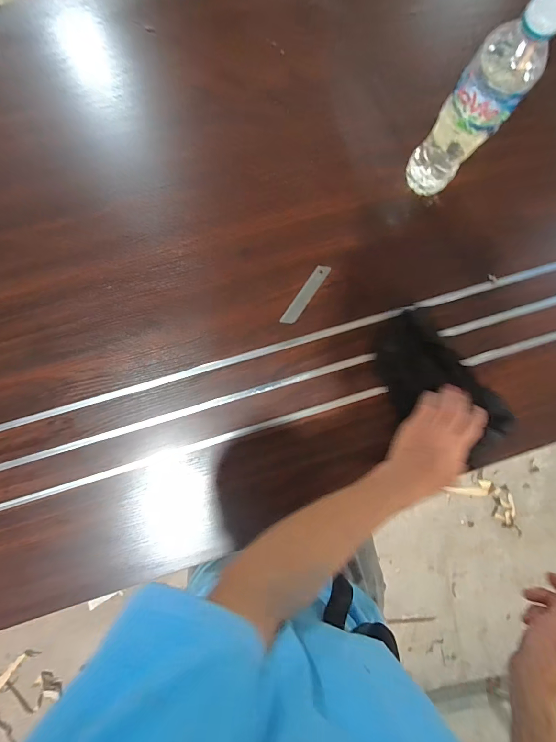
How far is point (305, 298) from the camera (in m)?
0.461
